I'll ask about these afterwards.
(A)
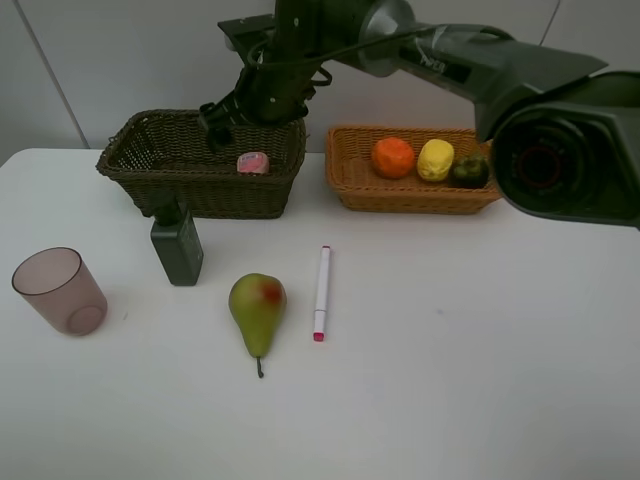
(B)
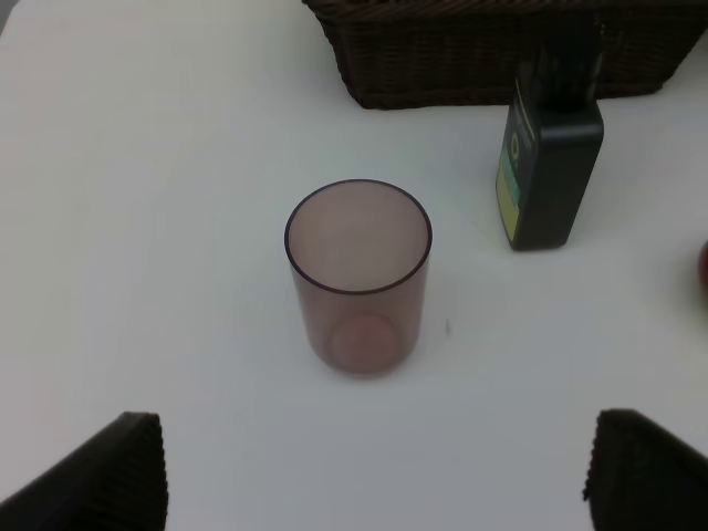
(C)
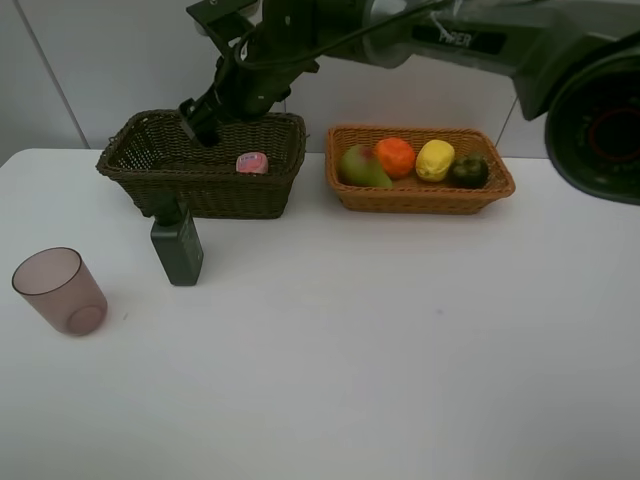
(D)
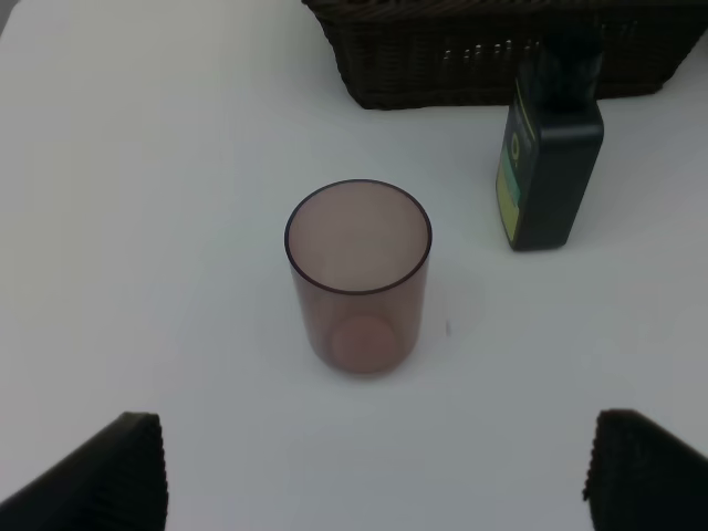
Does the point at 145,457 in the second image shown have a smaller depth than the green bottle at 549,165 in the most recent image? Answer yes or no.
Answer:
Yes.
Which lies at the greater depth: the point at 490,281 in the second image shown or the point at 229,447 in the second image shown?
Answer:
The point at 490,281 in the second image shown.
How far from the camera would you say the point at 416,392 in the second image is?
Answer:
Roughly 38.2 cm.
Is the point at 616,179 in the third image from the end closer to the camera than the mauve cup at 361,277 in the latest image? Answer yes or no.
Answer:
No.
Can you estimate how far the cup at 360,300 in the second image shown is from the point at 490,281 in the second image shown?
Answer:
Roughly 14.1 cm.
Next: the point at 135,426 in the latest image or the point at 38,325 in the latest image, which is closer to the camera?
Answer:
The point at 135,426 in the latest image.
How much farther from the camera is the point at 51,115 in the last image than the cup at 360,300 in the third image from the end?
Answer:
18.2 cm.
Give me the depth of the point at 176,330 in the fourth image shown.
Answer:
Roughly 39.0 cm.
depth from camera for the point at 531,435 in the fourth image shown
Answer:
Roughly 35.0 cm.
